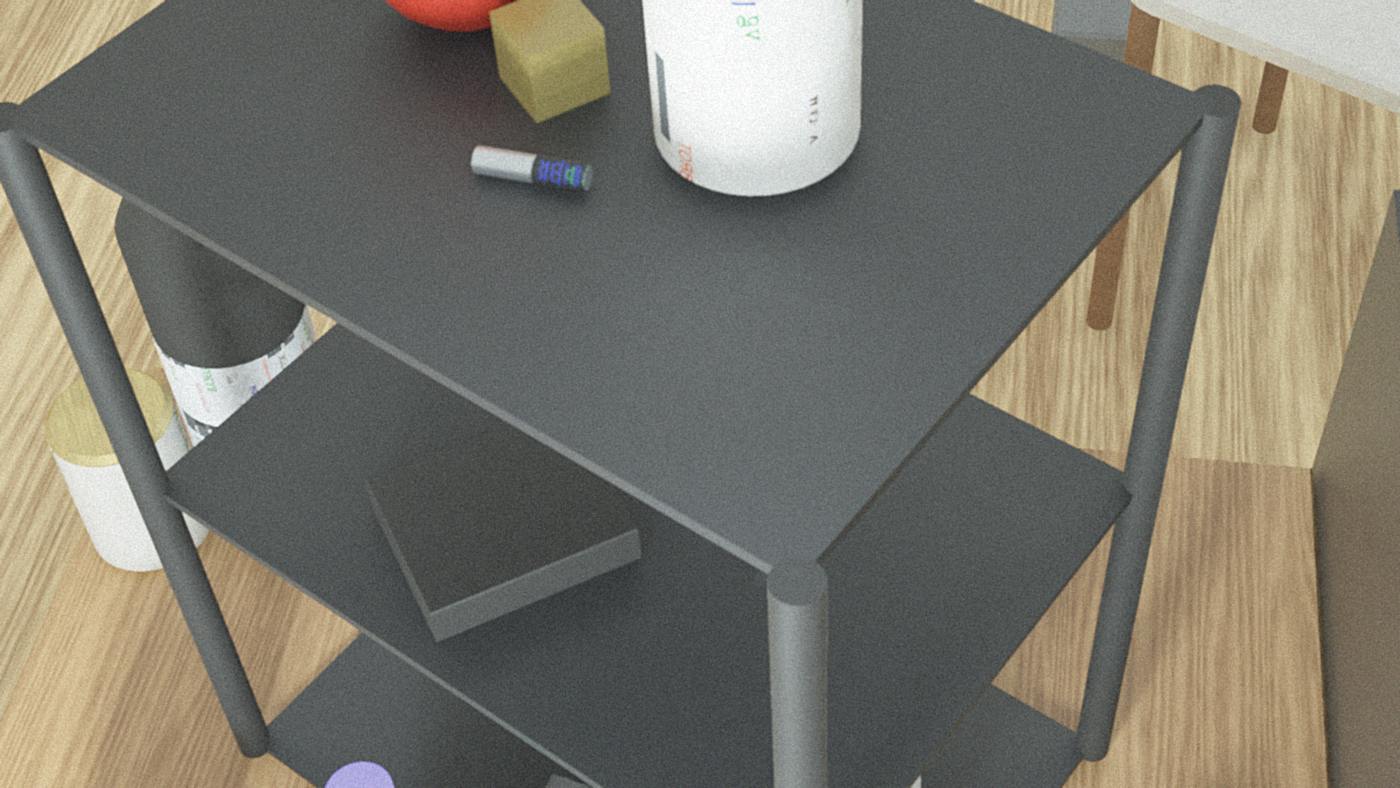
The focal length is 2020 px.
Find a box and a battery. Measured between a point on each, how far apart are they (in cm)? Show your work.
Box: pixel (498, 526), depth ≈ 90.9 cm
Battery: pixel (532, 168), depth ≈ 74.0 cm
Gap across the image ≈ 14.5 cm
Depth gap = 90.9 − 74.0 = 16.9 cm
Distance = √(gap across the image² + depth gap²) = √(14.5² + 16.9²) = 22.3 cm
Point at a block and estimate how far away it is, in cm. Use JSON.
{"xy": [550, 55], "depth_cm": 75.1}
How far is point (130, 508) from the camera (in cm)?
117.4
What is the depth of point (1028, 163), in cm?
74.3
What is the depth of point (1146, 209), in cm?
228.3
